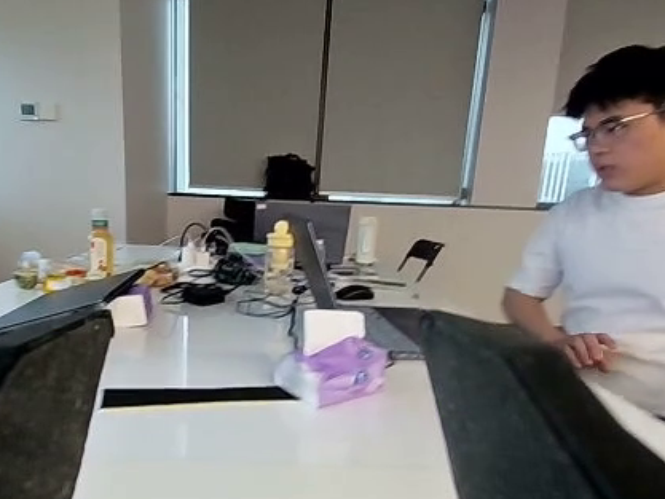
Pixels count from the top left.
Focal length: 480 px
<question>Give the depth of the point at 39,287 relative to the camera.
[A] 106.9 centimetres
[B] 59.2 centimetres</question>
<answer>[A]</answer>
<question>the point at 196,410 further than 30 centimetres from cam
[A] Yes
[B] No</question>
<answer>[A]</answer>
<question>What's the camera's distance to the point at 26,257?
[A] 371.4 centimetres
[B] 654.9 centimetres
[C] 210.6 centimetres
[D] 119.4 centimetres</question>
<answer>[D]</answer>
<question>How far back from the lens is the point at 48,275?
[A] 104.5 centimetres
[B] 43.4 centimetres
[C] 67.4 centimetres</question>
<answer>[A]</answer>
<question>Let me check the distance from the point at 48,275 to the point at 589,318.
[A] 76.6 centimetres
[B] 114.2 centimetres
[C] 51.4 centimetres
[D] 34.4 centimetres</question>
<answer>[B]</answer>
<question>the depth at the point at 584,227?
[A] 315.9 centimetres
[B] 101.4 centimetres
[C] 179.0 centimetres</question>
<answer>[B]</answer>
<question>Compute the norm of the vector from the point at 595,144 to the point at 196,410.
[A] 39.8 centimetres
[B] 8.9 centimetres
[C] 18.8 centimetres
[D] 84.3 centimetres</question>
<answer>[D]</answer>
